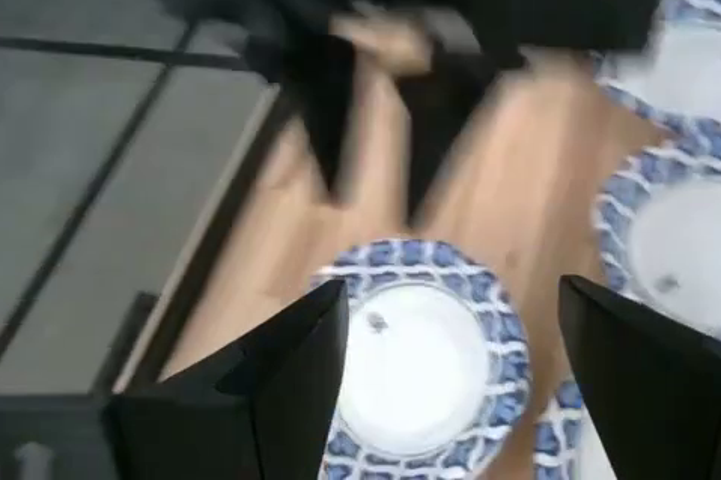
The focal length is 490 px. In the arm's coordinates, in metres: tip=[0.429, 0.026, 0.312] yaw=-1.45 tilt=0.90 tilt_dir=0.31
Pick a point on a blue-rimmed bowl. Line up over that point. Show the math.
Blue-rimmed bowl: at (423, 352)
Spot straight below the gripper: (505, 427)
Gap right in the image ≈ -0.060 m
Gap up in the image ≈ 0.062 m
Image right, in the arm's axes = (cos(yaw), sin(yaw)) = (cos(-1.45), sin(-1.45)) = (0.121, -0.993)
Image up, in the arm's axes = (-sin(yaw), cos(yaw)) = (0.993, 0.121)
Move = gap right × image right + gap up × image up = -0.060 × (0.121, -0.993) + 0.062 × (0.993, 0.121) = (0.054, 0.067) m
Goal = tip + move = (0.429, 0.026) + (0.054, 0.067) = (0.483, 0.093) m
Length of the move = √(0.054² + 0.067²) = 0.086 m
Lined up before the move (within 0.02 m)? 0.086 ≥ 0.02, so no
